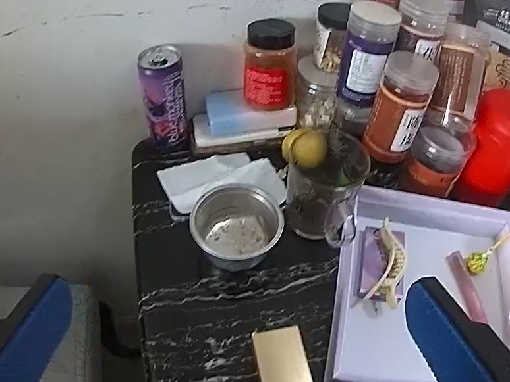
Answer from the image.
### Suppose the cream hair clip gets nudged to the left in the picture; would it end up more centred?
yes

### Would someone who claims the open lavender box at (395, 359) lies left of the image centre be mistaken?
yes

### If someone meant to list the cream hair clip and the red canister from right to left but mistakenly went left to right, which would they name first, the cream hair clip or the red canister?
the cream hair clip

